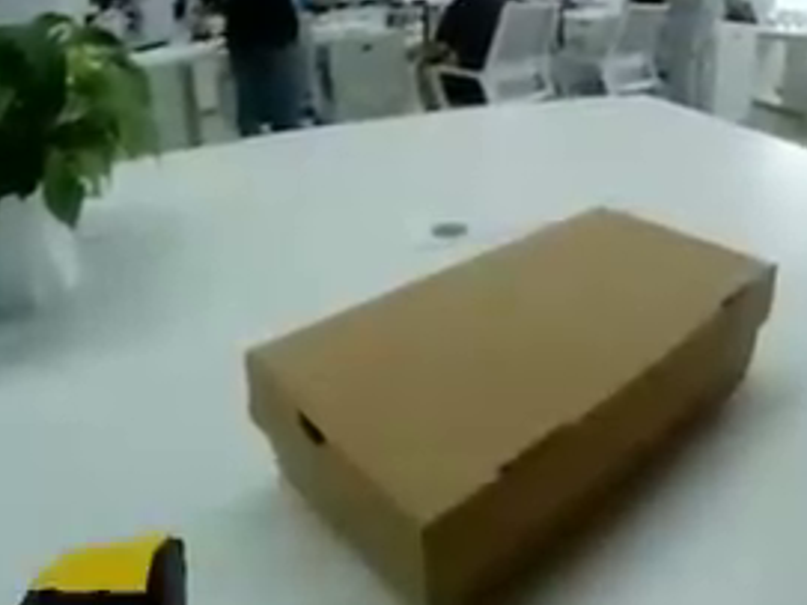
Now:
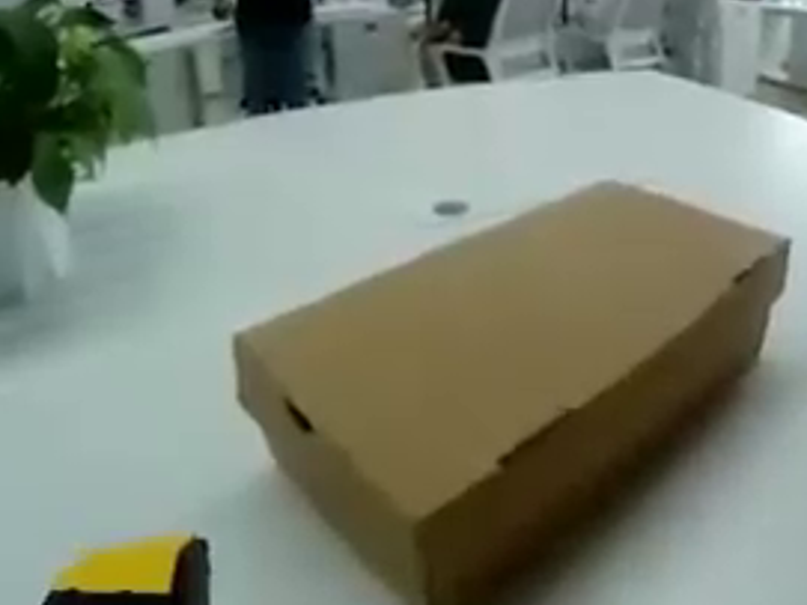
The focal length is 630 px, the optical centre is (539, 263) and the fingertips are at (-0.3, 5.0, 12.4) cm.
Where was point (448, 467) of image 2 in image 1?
[452, 477]
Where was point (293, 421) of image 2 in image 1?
[305, 433]
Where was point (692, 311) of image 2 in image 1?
[681, 332]
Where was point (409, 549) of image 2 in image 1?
[415, 555]
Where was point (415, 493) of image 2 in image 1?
[421, 501]
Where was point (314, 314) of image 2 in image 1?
[321, 332]
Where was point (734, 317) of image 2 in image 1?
[721, 338]
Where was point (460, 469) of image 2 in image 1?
[463, 479]
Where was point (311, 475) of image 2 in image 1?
[318, 484]
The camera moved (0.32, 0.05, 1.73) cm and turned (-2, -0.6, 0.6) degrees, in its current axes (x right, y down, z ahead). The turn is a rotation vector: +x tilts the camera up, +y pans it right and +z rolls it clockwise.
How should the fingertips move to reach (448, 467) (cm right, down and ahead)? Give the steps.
Same point in image 1: (452, 477)
Lens distortion: too large to triangulate
Depth by eye ~ 21.8 cm
Right of the camera ~ -3.3 cm
Down from the camera ~ 7.4 cm
From the fingertips = (right, down, depth) - fingertips = (-3.3, 7.4, 21.8) - (-0.3, 5.0, 12.4) = (-3.0, 2.4, 9.4) cm
Between the fingers? no
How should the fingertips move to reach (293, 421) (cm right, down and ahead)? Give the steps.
Same point in image 1: (305, 433)
Lens distortion: significant, but it mostly cancels in the depth
Without the rotation = (305, 433) rotated by (2, 0.6, -0.6) degrees = (316, 411)
Parallax in x = 316 - 293 = 23 px
Pixels from centre = 316 - 539 = -223 px
Depth = (focal length * move right - pixels from centre * move ahead) / parallax = (630 * 0.32 - (-223) * 1.73) / 23 = (201.6 - (-385.79)) / 23 = 587.39 / 23 = 25.5 cm
Right of the camera ~ -10.8 cm
Down from the camera ~ 6.9 cm
From the fingertips = (right, down, depth) - fingertips = (-10.8, 6.9, 25.5) - (-0.3, 5.0, 12.4) = (-10.5, 1.9, 13.1) cm
Between the fingers? no
